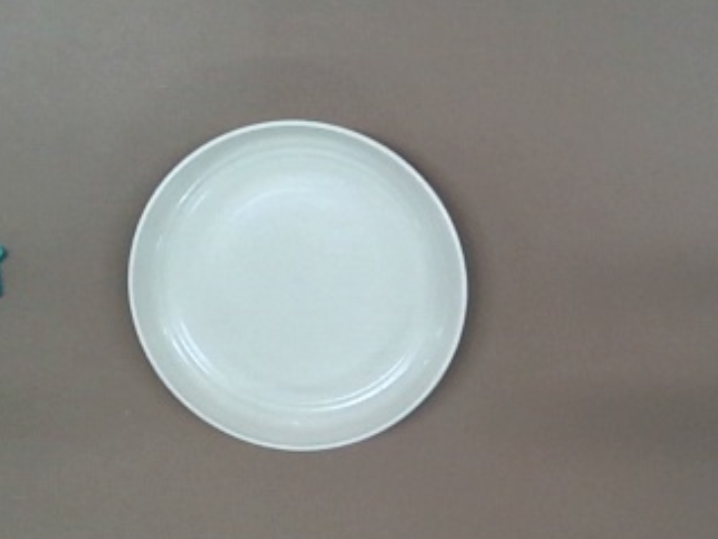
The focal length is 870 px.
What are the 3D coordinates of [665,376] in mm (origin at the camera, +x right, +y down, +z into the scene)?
(194, 68, 534)

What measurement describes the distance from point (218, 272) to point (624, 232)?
9.76 inches

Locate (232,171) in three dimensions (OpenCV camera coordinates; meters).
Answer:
(-0.073, -0.056, 0.520)

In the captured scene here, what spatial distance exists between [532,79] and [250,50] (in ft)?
0.541

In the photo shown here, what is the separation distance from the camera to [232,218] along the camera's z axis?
0.530 metres

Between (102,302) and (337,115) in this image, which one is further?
(102,302)

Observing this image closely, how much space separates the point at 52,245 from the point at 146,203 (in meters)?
0.066

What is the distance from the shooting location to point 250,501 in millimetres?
573

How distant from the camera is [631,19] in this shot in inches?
19.54

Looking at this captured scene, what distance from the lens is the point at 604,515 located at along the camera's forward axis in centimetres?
55.4

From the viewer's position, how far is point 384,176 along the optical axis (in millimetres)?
508

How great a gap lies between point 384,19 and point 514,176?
11.8 cm

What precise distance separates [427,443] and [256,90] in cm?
24.2

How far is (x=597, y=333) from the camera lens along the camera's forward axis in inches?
20.96

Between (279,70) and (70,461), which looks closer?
(279,70)

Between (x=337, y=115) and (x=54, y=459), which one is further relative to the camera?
(x=54, y=459)

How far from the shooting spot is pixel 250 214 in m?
0.528

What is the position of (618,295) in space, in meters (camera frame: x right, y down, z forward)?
(0.161, 0.016, 0.527)

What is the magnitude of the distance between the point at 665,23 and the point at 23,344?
43.7cm

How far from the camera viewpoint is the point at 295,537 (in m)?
0.575

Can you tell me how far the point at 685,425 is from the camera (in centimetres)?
53.9
